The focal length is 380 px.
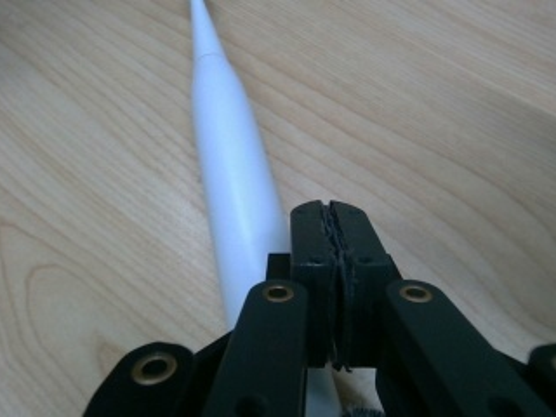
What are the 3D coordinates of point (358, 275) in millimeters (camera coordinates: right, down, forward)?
(16, 13, 75)

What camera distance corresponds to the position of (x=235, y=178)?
132 millimetres

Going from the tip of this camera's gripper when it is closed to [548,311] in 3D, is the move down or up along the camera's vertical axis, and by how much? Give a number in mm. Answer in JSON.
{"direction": "down", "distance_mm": 24}

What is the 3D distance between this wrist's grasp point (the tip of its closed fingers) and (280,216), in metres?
0.02

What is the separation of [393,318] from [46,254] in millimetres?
131

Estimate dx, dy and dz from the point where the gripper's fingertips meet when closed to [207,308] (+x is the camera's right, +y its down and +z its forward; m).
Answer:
(-0.036, 0.025, 0.014)

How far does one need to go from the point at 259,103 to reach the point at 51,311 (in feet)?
0.38

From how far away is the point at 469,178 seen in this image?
13.9 centimetres

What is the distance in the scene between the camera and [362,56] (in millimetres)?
177

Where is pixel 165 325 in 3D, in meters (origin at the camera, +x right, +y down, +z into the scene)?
(-0.036, 0.038, 0.124)

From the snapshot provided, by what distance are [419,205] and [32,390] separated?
0.463 ft

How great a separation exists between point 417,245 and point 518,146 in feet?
0.20

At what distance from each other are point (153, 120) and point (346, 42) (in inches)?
3.91

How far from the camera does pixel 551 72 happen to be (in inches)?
6.33

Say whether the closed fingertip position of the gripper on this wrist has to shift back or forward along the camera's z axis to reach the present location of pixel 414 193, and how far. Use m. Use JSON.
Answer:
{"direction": "forward", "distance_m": 0.027}

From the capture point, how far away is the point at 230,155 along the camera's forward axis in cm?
13.6

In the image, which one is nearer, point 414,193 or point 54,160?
point 414,193

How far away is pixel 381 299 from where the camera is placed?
0.238ft

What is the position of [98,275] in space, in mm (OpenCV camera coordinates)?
(-64, 24, 136)

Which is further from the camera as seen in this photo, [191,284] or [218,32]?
[218,32]

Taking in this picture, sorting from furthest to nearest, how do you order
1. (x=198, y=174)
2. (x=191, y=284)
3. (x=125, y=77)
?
1. (x=125, y=77)
2. (x=198, y=174)
3. (x=191, y=284)

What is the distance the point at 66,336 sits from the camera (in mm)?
126

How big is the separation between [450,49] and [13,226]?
0.20 metres

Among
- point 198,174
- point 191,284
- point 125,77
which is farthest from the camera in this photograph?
point 125,77

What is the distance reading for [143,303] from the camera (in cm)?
12.9

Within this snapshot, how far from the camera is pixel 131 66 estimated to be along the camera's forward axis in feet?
0.62
